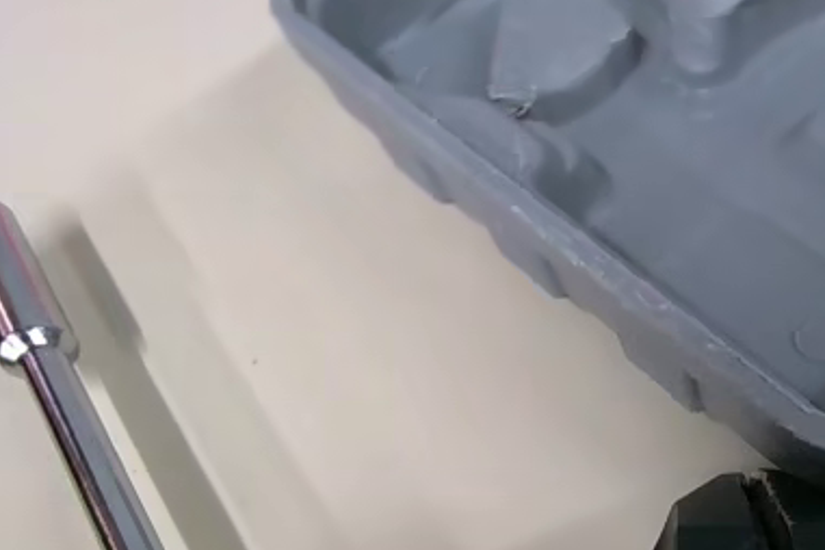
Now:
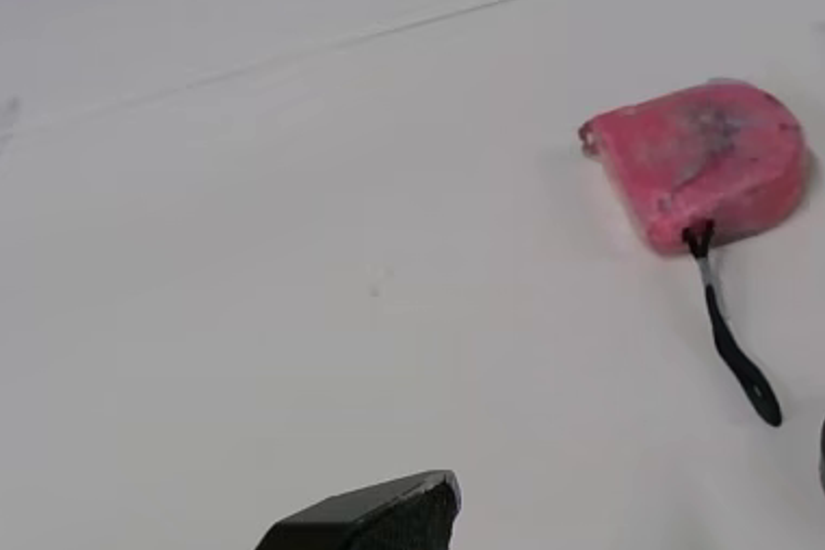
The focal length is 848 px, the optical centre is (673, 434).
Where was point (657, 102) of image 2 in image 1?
out of view
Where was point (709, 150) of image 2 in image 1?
out of view
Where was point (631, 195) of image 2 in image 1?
out of view
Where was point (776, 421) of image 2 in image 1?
out of view
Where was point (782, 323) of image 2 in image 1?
out of view
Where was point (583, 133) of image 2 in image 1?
out of view
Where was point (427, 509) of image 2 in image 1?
on the gripper
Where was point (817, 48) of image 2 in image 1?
out of view
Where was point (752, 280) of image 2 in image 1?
out of view
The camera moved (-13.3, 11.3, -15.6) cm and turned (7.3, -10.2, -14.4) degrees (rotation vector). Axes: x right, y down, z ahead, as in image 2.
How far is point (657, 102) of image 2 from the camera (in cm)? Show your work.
In image 1: out of view, so can't triangulate
Estimated depth ~ 26.1 cm
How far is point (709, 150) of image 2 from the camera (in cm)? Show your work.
In image 1: out of view, so can't triangulate
Estimated depth ~ 24.6 cm
